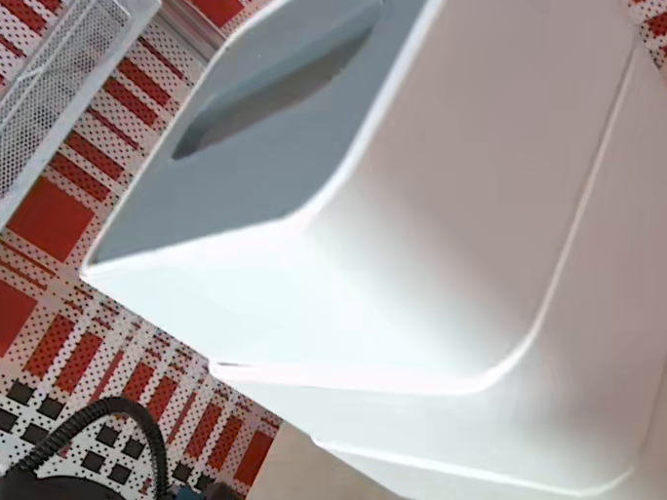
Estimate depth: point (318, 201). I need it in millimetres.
about 132 millimetres

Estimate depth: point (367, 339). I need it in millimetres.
about 167 millimetres

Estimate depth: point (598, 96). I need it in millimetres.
about 174 millimetres

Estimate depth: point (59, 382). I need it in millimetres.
about 784 millimetres

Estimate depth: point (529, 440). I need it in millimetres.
about 167 millimetres

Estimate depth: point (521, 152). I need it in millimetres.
about 154 millimetres

